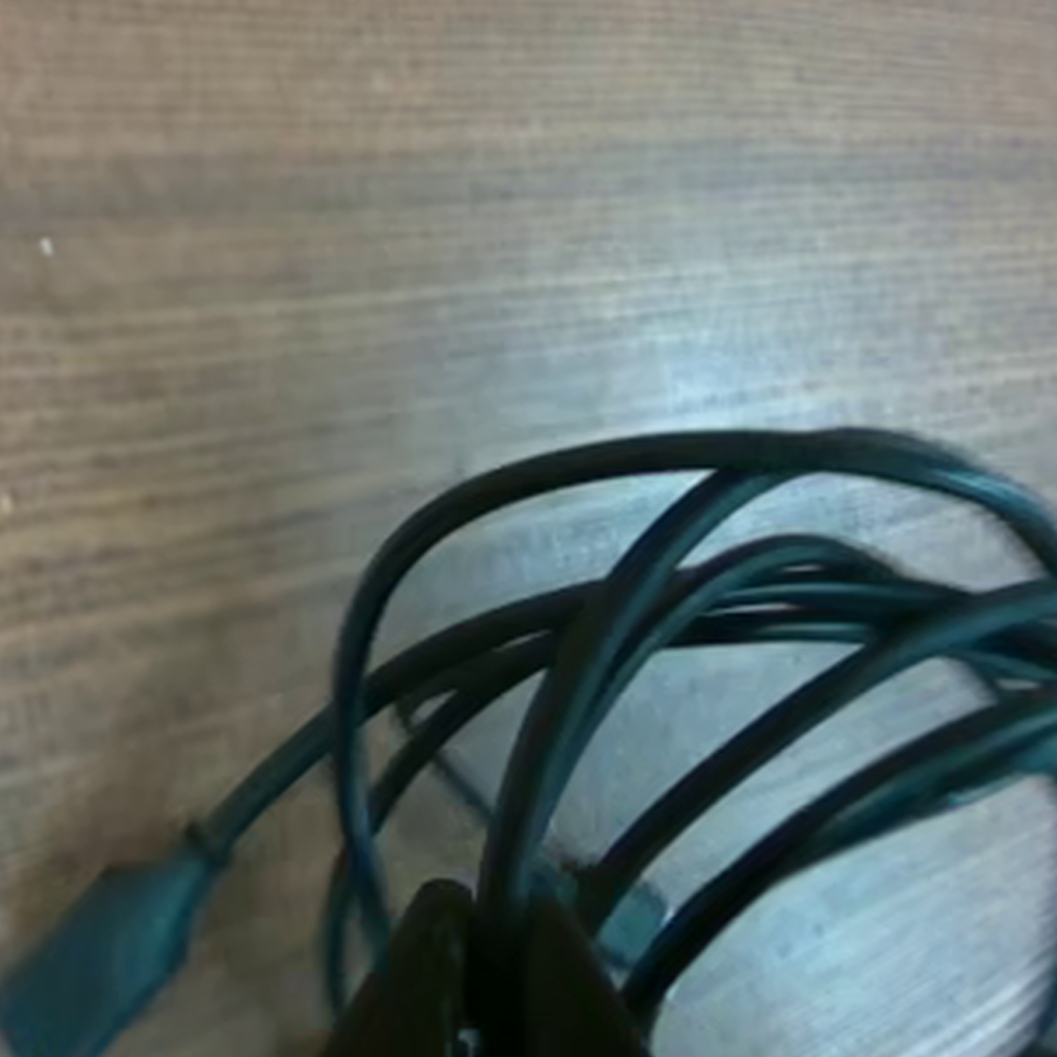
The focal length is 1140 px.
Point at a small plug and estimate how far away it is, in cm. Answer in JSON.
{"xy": [85, 981], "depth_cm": 14.5}
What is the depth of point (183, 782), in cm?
15.5
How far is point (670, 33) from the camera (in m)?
0.194
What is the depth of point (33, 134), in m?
0.142
